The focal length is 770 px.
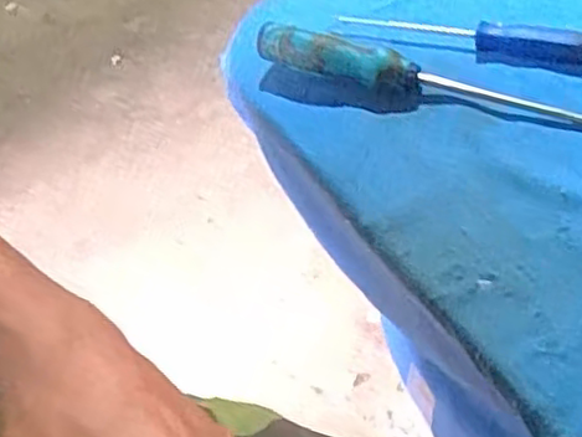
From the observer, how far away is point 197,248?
4.247 ft

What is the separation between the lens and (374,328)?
1.149m

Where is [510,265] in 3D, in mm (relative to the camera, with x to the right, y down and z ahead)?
(114, 25, 392)

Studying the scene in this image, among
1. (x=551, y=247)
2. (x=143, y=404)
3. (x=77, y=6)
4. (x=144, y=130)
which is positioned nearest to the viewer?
(x=143, y=404)

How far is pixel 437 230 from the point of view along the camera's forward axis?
0.416 m

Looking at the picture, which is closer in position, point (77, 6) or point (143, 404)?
point (143, 404)

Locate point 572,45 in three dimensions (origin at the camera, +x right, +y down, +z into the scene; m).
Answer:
(0.183, -0.114, 0.481)

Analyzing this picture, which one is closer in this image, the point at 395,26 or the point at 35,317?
the point at 35,317

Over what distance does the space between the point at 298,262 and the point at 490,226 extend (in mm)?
832

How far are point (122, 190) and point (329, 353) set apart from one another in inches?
19.07

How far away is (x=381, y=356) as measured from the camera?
1094 mm

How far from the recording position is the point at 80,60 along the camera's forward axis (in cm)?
166.1

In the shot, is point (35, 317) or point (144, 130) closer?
point (35, 317)

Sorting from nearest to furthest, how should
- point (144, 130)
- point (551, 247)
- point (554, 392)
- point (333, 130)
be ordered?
point (554, 392) < point (551, 247) < point (333, 130) < point (144, 130)

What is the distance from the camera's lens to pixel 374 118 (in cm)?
48.8

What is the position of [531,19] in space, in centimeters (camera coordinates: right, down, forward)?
(16.2, -13.6, 50.5)

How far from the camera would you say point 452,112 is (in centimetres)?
47.9

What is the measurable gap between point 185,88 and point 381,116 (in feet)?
3.716

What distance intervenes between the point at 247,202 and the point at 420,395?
28.97 inches

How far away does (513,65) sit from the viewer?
49.8cm

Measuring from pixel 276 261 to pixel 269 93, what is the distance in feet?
2.442

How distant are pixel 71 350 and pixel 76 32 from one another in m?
1.516

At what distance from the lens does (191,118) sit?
153.4 cm
